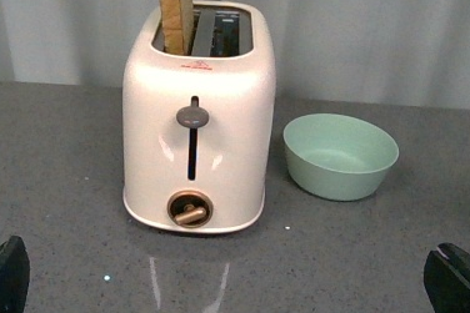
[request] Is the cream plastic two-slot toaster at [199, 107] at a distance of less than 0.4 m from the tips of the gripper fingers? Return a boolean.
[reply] True
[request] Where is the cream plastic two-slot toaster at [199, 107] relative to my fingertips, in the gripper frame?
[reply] Right 0.007 m / down 0.086 m / forward 0.259 m
